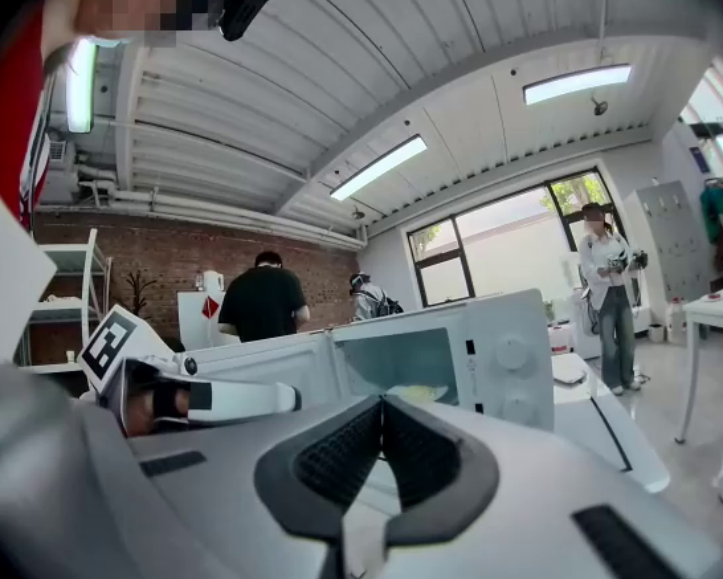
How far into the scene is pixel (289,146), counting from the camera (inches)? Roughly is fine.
71 in.
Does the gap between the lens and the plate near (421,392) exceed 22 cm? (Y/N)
Y.
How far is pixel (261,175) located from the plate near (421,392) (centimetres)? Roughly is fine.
265 cm.
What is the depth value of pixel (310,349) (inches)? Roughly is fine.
16 in.
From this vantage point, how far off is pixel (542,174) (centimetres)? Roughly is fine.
201 cm.
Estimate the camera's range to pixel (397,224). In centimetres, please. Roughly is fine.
365 cm.
